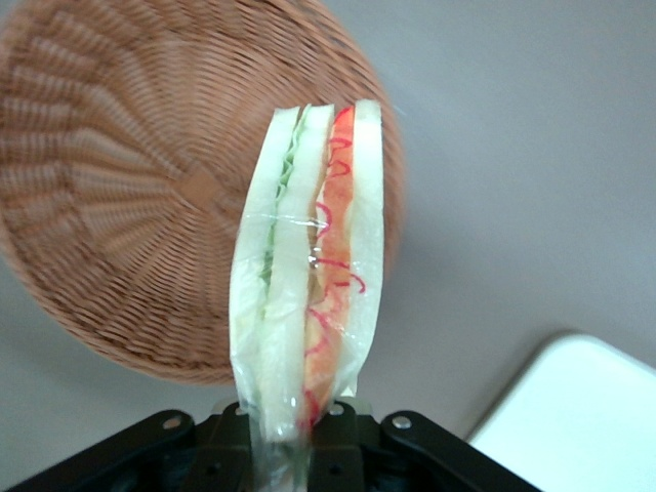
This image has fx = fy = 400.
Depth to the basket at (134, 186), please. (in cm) About 30.8 centimetres.
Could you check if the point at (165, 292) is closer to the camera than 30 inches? Yes.
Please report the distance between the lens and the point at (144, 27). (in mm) About 269 millimetres.
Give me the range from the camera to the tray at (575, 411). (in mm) About 358 millimetres.
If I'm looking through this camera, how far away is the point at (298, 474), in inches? About 4.3 inches.
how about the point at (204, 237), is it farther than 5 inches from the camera Yes.
